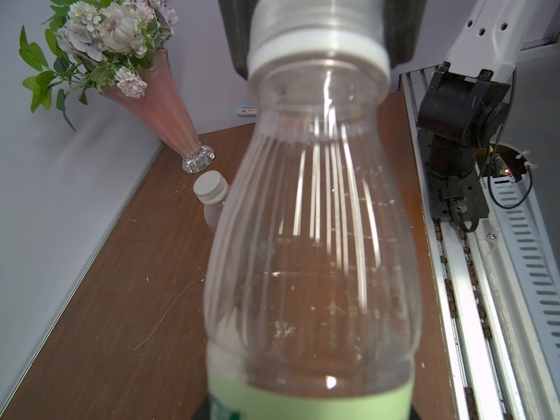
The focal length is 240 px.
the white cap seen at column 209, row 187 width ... 3.9 cm
